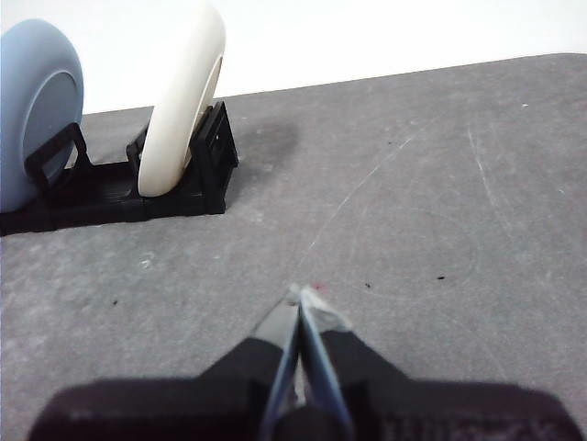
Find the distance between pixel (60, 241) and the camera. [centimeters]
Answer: That's 41.0 centimeters.
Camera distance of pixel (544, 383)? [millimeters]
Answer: The depth is 227 millimeters.
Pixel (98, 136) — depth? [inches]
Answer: I'd say 26.1 inches.
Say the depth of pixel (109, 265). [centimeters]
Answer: Looks like 36.6 centimeters.
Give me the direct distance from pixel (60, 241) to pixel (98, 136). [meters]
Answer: Looks like 0.308 meters.
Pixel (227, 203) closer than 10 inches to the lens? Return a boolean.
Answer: false
